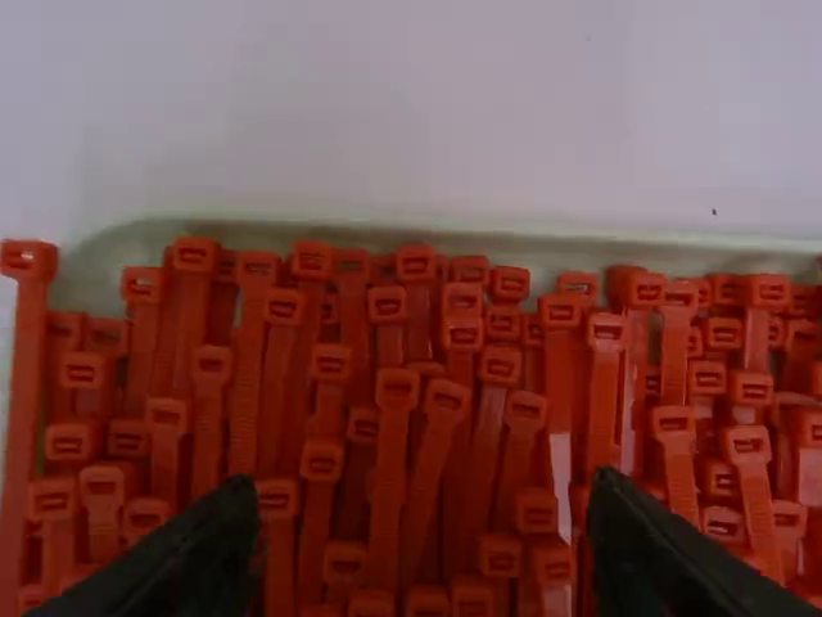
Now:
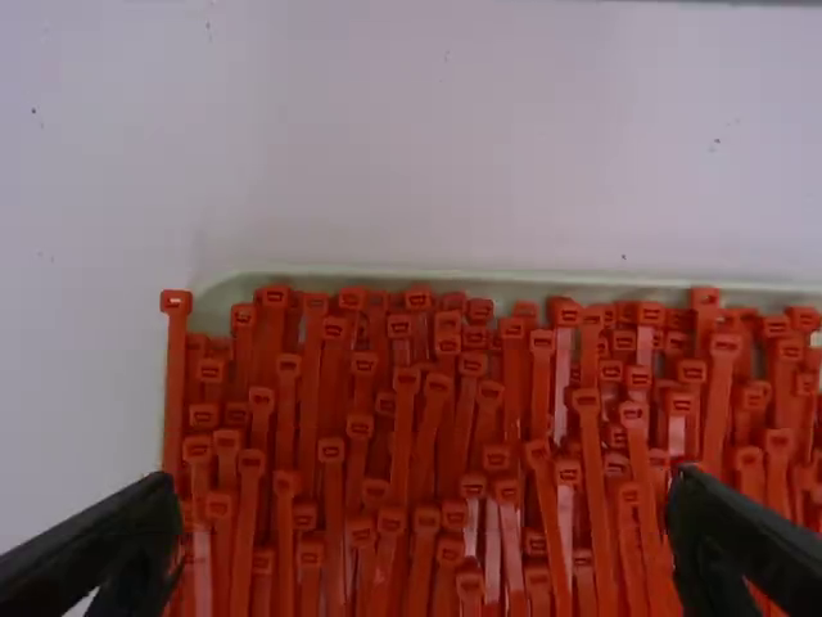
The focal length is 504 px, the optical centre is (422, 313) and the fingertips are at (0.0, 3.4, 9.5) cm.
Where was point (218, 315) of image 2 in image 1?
[107, 285]
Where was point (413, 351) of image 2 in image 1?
[408, 344]
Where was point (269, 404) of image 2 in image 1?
[178, 424]
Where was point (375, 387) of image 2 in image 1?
[348, 399]
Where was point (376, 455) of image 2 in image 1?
[348, 506]
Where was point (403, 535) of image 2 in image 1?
out of view
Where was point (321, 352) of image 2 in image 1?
[264, 344]
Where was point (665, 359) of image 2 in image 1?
[784, 361]
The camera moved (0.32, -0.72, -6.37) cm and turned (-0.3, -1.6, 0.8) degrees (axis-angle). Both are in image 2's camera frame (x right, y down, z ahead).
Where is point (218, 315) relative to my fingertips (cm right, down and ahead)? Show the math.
Same point in image 1: (107, 285)
Lens distortion: small
With the camera's turn undone = (107, 285) rotated by (0.3, 1.6, -0.8) degrees = (126, 287)
Shift in x = 126 - 218 = -92 px
Pixels from centre = 126 - 422 = -296 px
Depth = (focal length * move right - pixels from centre * move ahead) / shift = (504 * 0.32 - (-296) * (-6.37)) / (-92) = (161.28 - 1885.52) / (-92) = -1724.24 / (-92) = 18.7 cm
Right of the camera = (x - centre x) * depth / focal length = (218 - 422) * 18.7 / 504 = -7.6 cm
Down from the camera = (y - centre y) * depth / focal length = (315 - 313) * 18.7 / 504 = 0.1 cm
From the fingertips = (right, down, depth) - fingertips = (-7.6, 0.1, 18.7) - (0.0, 3.4, 9.5) = (-7.6, -3.3, 9.2) cm
Between the fingers? no
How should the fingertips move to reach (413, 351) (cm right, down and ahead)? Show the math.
Same point in image 1: (408, 344)
Lens distortion: small
With the camera's turn undone = (408, 344) rotated by (0.3, 1.6, -0.8) degrees = (422, 341)
Shift in y = 341 - 351 = -10 px
Pixels from centre = 341 - 313 = 28 px
Depth = (focal length * move down - pixels from centre * move ahead) / shift = (504 * (-0.72) - 28 * (-6.37)) / (-10) = (-362.88 - (-178.36)) / (-10) = -184.52 / (-10) = 18.5 cm
Right of the camera = (x - centre x) * depth / focal length = (413 - 422) * 18.5 / 504 = -0.3 cm
Down from the camera = (y - centre y) * depth / focal length = (351 - 313) * 18.5 / 504 = 1.4 cm
From the fingertips = (right, down, depth) - fingertips = (-0.3, 1.4, 18.5) - (0.0, 3.4, 9.5) = (-0.3, -2.0, 9.0) cm
Between the fingers? no
